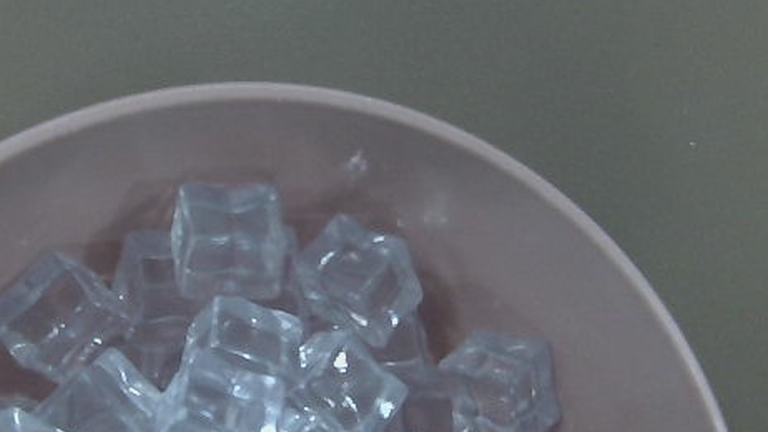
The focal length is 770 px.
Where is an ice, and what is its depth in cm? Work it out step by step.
Location: (356, 274)
Edges: (306, 247), (415, 308)
Apparent span = sqrt((415 - 306)^2 + (308 - 247)^2) = 125 px
Actual span: about 3.1 cm
Distance = focal length * actual span / apparent span = 770 * 3.1 / 125 = 19.1 cm
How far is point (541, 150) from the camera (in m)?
0.279
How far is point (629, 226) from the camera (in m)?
0.284
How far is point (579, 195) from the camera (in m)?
0.280
